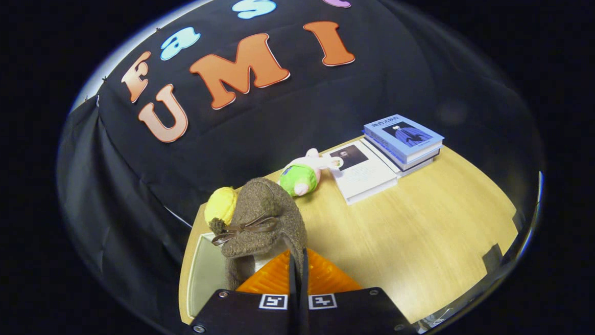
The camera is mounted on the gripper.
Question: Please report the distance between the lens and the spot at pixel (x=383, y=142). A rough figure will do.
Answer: 0.47m.

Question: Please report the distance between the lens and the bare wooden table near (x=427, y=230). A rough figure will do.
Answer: 0.27m.

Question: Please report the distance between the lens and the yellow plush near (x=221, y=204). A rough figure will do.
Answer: 0.53m.

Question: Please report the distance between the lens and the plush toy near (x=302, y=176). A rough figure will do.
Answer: 0.46m.

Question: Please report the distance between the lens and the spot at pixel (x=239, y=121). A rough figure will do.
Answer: 0.67m.

